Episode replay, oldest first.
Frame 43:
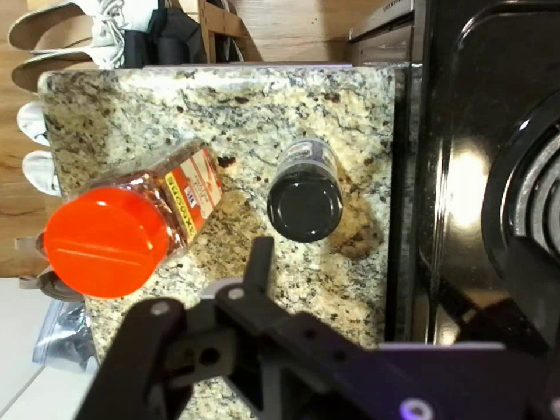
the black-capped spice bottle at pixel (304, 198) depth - 24 centimeters
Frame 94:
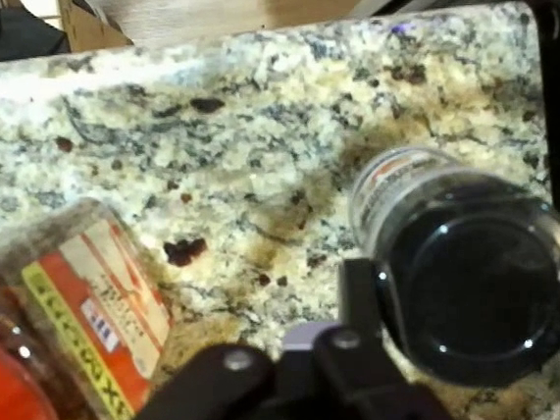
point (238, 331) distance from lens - 26 centimeters
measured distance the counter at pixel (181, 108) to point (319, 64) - 5 centimeters
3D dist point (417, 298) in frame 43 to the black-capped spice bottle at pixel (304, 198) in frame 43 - 14 centimeters
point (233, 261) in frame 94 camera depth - 26 centimeters
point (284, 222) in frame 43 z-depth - 25 centimeters
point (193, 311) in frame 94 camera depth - 26 centimeters
